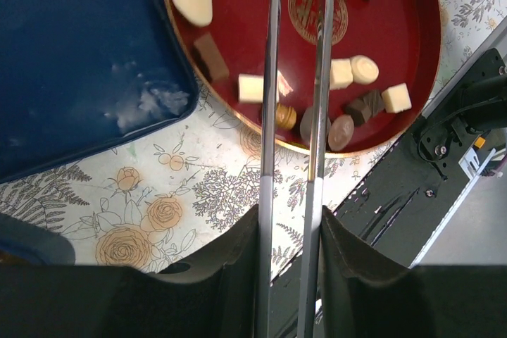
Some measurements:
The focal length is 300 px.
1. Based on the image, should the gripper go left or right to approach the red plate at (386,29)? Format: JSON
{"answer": "right"}
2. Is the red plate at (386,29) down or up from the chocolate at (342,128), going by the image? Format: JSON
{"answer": "up"}
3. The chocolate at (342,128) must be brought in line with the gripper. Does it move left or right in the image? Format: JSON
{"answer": "left"}
